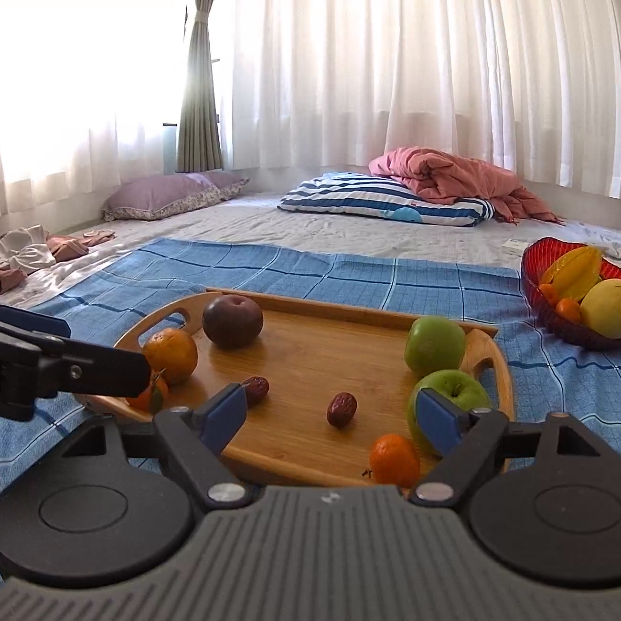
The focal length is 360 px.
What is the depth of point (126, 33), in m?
1.062
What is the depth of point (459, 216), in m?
1.031
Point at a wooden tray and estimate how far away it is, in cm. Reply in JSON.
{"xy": [313, 350], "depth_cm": 37.4}
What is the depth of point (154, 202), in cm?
122.3
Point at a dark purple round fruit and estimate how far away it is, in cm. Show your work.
Pixel: (234, 320)
Endpoints: (202, 321), (263, 321)
Apparent size = 263 − 202 = 61 px
True size ≈ 6.6 cm
Distance from the camera = focal length × true size ÷ apparent size = 360 × 6.6 ÷ 61 = 39.0 cm
